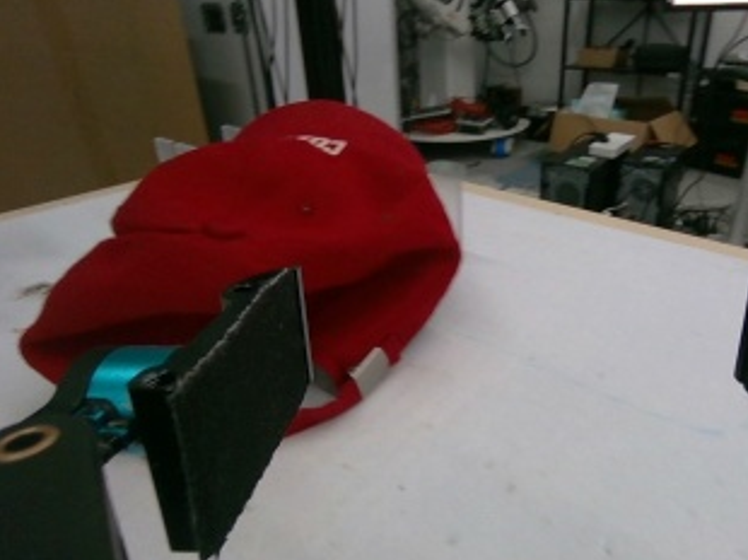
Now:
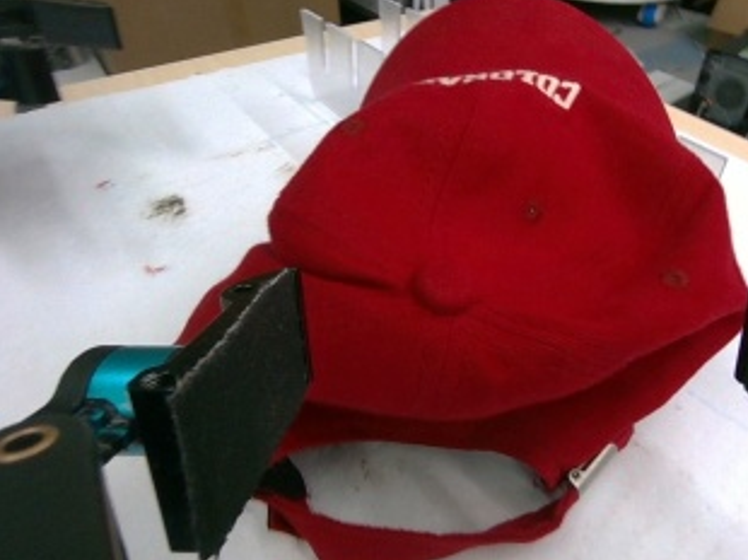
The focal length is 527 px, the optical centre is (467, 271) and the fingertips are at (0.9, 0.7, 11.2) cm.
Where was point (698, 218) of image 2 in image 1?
[408, 193]
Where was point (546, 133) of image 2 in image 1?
[314, 165]
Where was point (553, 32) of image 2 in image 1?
[330, 115]
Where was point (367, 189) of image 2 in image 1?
[176, 190]
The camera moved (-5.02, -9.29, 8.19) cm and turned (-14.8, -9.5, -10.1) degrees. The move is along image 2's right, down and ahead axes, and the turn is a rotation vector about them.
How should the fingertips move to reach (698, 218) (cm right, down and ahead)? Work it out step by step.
Match in image 1: (408, 193)
Lens distortion: small
Corrected for the turn = (408, 193) rotated by (14.8, 9.5, 10.1) degrees = (523, 44)
Parallax in x = 523 - 698 = -175 px
Pixels from centre = 523 - 467 = 56 px
Depth = (focal length · move right - pixels from centre · move ahead) / parallax = (527 · (-5.02) - 56 · 8.19) / (-175) = (-2645.54 - 458.64) / (-175) = -3104.18 / (-175) = 17.7 cm
Right of the camera = (x - centre x) · depth / focal length = (698 - 467) · 17.7 / 527 = 7.8 cm
Down from the camera = (y - centre y) · depth / focal length = (218 - 271) · 17.7 / 527 = -1.8 cm
From the fingertips = (right, down, depth) - fingertips = (7.8, -1.8, 17.7) - (0.9, 0.7, 11.2) = (6.9, -2.5, 6.5) cm
Is that point where the fingertips would close? no
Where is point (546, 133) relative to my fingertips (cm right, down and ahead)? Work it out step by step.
Match in image 1: (314, 165)
Lens distortion: small
Corrected for the turn = (314, 165) rotated by (14.8, 9.5, 10.1) degrees = (430, -2)
Parallax in y = -2 - 133 = -135 px
Pixels from centre = -2 - 271 = -273 px
Depth = (focal length · move down - pixels from centre · move ahead) / parallax = (527 · (-9.29) - (-273) · 8.19) / (-135) = (-4895.83 - (-2235.87)) / (-135) = -2659.96 / (-135) = 19.7 cm
Right of the camera = (x - centre x) · depth / focal length = (546 - 467) · 19.7 / 527 = 3.0 cm
Down from the camera = (y - centre y) · depth / focal length = (133 - 271) · 19.7 / 527 = -5.2 cm
From the fingertips = (right, down, depth) - fingertips = (3.0, -5.2, 19.7) - (0.9, 0.7, 11.2) = (2.1, -5.9, 8.5) cm
Is that point where the fingertips would close? no
